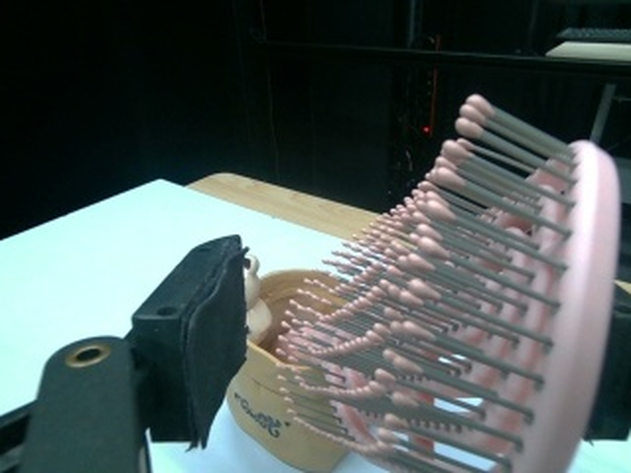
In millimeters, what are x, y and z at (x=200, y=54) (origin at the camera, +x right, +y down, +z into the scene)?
(-318, -506, 1204)

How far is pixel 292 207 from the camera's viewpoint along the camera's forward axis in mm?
517

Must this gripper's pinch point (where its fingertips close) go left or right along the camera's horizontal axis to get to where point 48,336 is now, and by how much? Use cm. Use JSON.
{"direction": "left", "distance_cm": 20.7}

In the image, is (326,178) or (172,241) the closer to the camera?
(172,241)

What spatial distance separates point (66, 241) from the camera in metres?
0.435

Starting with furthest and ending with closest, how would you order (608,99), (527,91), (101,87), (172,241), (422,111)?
(422,111) → (527,91) → (608,99) → (101,87) → (172,241)

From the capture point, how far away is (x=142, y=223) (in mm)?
463

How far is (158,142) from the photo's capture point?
1.194 meters

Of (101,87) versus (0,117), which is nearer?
(0,117)

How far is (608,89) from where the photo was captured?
4.013ft

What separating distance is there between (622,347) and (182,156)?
4.239 ft

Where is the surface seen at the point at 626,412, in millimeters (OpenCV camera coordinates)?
(57, 32, 75)

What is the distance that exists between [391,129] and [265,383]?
137.6cm

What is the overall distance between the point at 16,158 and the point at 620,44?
4.850 feet

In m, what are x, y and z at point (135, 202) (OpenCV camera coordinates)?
(-0.210, -0.040, 0.511)

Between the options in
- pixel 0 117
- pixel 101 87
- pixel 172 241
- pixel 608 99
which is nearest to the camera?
pixel 172 241

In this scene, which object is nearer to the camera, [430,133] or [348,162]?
[348,162]

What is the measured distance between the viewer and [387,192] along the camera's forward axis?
155.3 cm

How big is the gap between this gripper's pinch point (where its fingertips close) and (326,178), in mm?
1531

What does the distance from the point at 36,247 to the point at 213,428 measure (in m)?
0.297

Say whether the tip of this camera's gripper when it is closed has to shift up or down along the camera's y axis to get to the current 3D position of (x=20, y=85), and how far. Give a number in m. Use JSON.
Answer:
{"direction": "up", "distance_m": 0.315}

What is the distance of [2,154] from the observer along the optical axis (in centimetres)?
91.3

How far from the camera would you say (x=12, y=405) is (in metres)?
0.265

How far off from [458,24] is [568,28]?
0.432 m

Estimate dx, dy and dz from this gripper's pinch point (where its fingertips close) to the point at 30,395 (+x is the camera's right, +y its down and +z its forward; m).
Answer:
(-0.189, 0.091, 0.160)

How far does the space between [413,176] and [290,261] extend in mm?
1537

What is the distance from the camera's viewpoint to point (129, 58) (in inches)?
41.87
